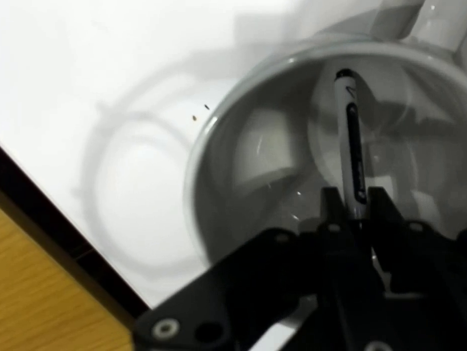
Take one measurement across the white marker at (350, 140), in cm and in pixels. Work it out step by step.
Actual size ≈ 7.1 cm
Endpoints: (345, 69), (357, 220)
Apparent size = √((357 - 345)² + (220 - 69)²) = 151 px
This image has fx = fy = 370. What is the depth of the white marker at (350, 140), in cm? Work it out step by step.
Distance = focal length · actual size / apparent size = 370 · 7.1 / 151 = 17.4 cm
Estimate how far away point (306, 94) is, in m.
0.198
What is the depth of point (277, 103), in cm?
19.7
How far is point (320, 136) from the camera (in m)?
0.209
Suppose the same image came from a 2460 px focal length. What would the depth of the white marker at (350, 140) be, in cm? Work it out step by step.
Distance = focal length · actual size / apparent size = 2460 · 7.1 / 151 = 115.7 cm
